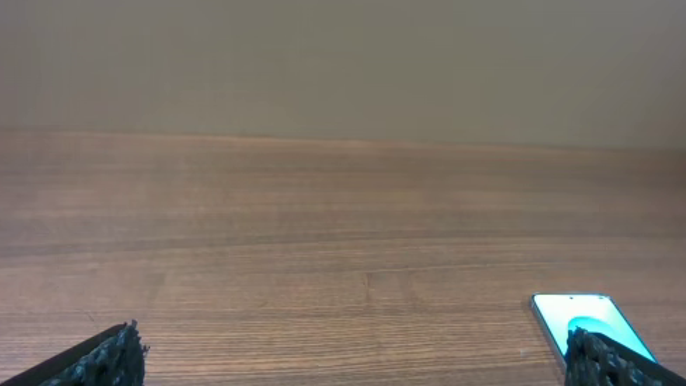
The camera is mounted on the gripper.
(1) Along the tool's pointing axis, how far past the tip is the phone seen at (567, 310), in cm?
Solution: 20.9
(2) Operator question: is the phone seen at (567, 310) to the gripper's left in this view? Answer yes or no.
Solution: no
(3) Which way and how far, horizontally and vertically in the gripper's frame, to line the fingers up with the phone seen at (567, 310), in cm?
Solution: right by 16.1; down by 17.1
